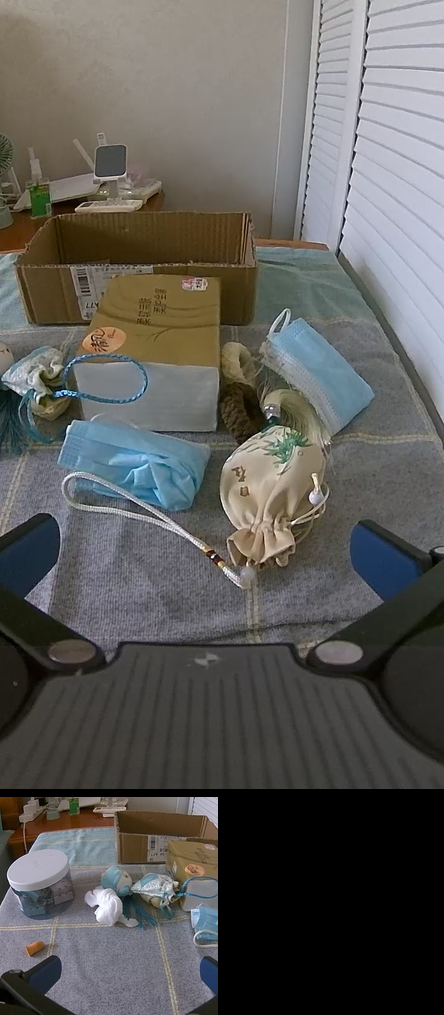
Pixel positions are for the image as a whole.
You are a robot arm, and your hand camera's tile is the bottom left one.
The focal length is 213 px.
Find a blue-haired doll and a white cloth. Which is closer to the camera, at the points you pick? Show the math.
Blue-haired doll: at (118, 881), depth ≈ 32.1 cm
White cloth: at (106, 905), depth ≈ 27.5 cm
Comparison: 27.5 < 32.1
Answer: white cloth
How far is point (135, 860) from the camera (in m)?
0.421
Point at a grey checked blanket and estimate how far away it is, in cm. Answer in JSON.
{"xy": [105, 958], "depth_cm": 26.1}
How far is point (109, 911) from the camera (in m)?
0.273
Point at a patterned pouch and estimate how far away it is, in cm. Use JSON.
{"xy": [156, 887], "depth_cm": 29.9}
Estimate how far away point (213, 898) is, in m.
0.308
